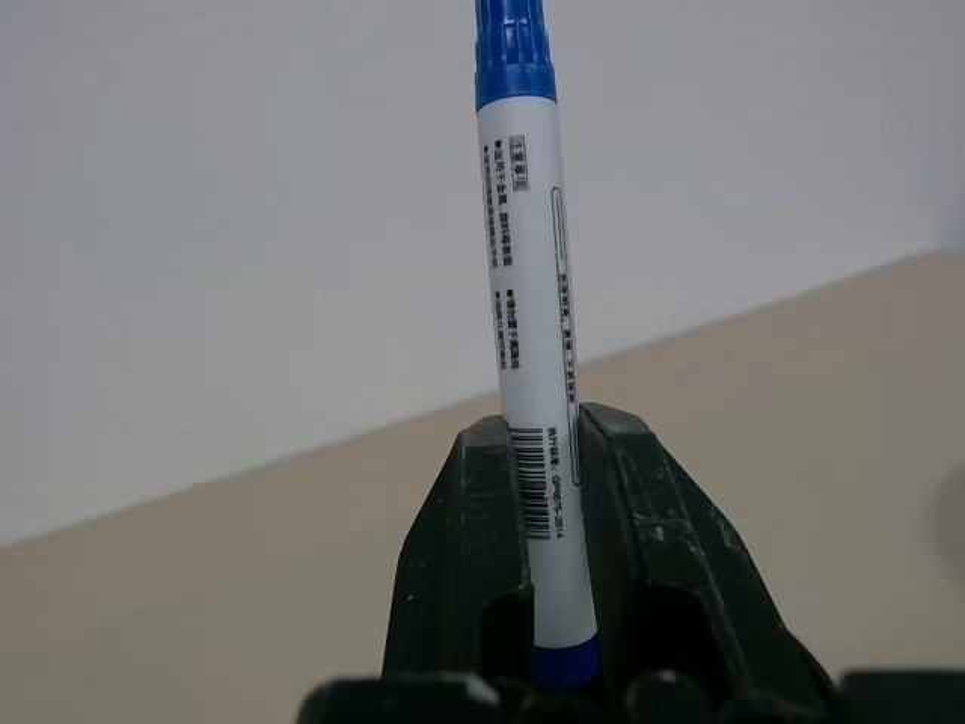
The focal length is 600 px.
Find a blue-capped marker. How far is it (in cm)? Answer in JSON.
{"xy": [517, 113], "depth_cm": 8.6}
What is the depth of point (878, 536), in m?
0.306
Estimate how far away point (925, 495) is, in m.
0.326
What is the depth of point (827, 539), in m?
0.311
